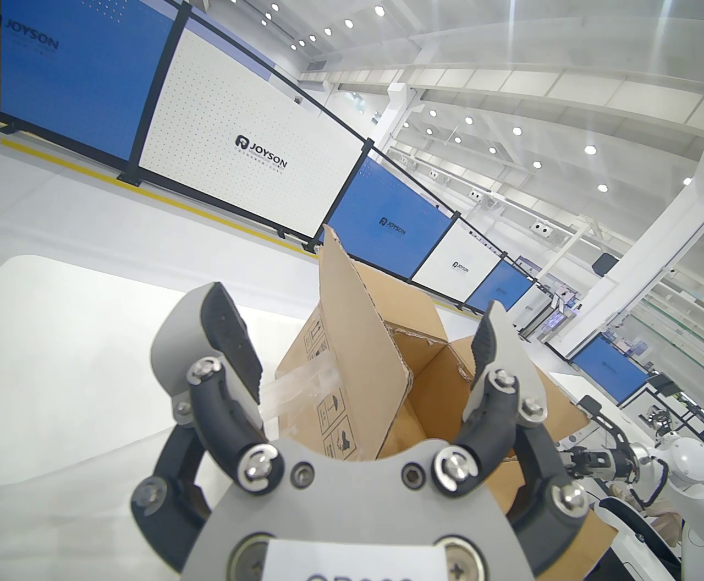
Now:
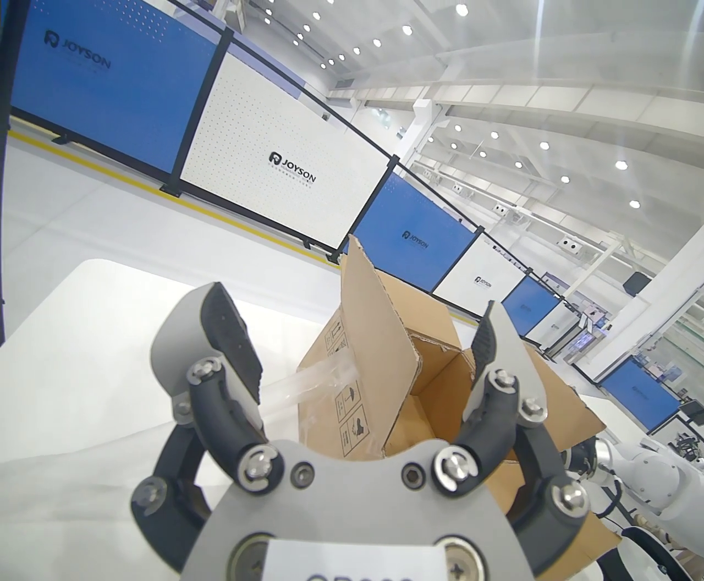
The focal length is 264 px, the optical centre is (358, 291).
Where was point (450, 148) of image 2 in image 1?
[426, 134]
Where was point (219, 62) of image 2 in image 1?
[177, 39]
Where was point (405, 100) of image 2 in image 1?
[379, 83]
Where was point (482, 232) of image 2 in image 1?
[458, 217]
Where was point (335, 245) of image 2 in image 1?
[311, 234]
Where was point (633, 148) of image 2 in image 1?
[602, 133]
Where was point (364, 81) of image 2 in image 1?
[336, 63]
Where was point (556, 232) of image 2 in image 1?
[528, 216]
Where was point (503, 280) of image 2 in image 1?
[479, 265]
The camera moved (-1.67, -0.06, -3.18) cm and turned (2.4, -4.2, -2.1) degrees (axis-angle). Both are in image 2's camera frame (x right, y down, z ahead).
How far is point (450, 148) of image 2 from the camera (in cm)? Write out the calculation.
Match in image 1: (426, 134)
Lens distortion: small
With the camera's turn undone = (426, 134) rotated by (-2.4, 4.2, 2.1) degrees = (451, 148)
Shift in x = 451 − 450 = 1 px, too small to triangulate
Estimated depth ≈ 955.6 cm
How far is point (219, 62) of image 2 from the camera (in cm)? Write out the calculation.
Match in image 1: (177, 39)
Lens distortion: too large to triangulate
Estimated depth ≈ 160.5 cm
